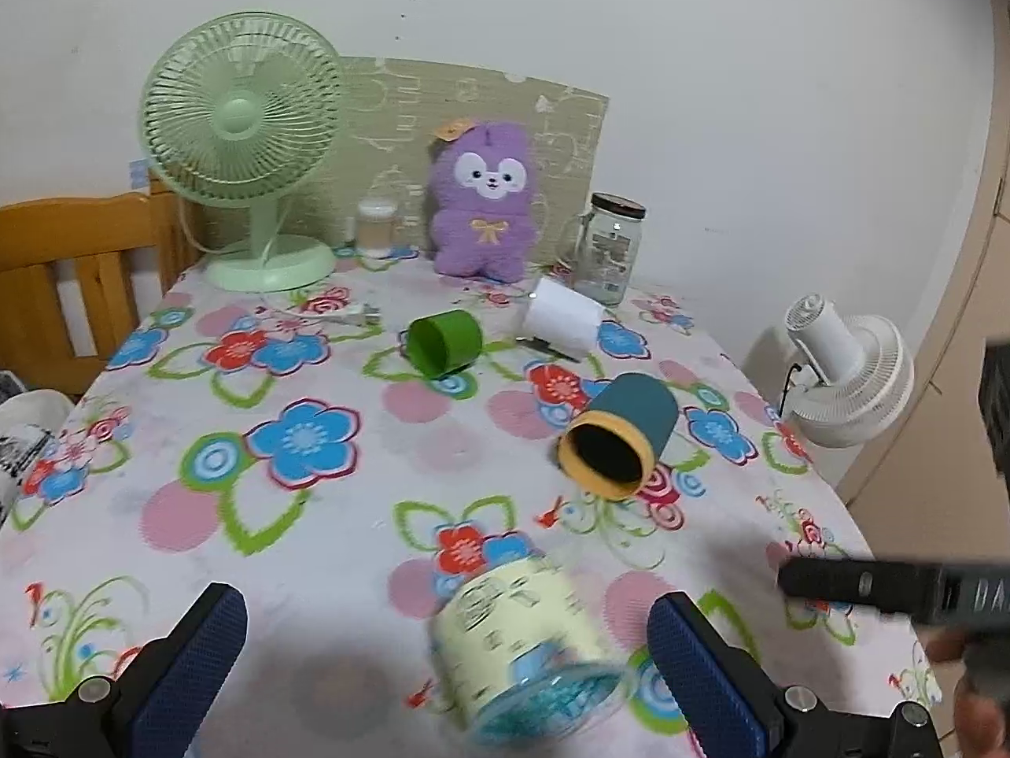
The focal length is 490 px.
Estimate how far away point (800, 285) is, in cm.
72.9
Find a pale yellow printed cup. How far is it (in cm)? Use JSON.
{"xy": [521, 647], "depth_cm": 17.0}
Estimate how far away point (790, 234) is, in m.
0.660
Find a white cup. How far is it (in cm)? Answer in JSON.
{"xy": [560, 316], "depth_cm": 43.7}
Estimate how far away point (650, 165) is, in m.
0.598
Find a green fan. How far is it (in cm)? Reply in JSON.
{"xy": [247, 152], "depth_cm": 38.0}
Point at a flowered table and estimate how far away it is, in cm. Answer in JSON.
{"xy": [313, 521], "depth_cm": 28.5}
